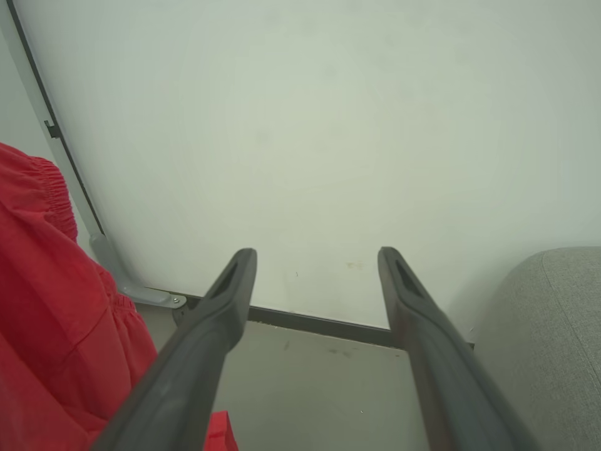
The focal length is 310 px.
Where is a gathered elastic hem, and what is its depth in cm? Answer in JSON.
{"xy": [50, 188], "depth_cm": 19.7}
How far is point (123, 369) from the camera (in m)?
0.222
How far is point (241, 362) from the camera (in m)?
0.673
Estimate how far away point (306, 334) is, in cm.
72.8
